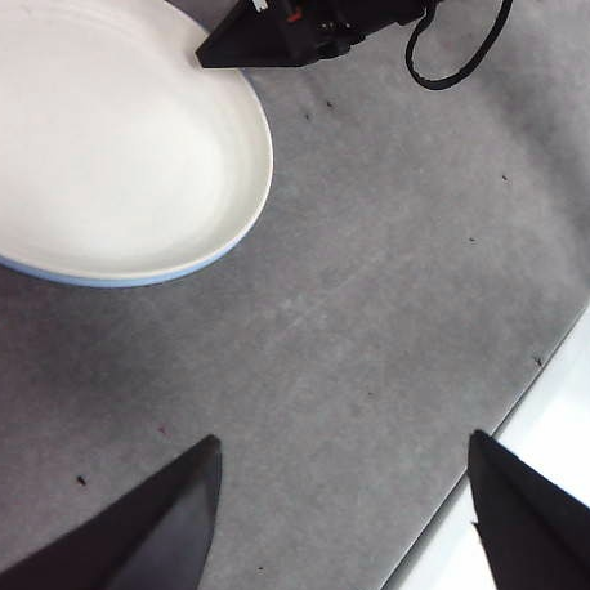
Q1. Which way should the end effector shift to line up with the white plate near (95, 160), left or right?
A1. left

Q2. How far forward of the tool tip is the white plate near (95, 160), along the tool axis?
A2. 217 millimetres

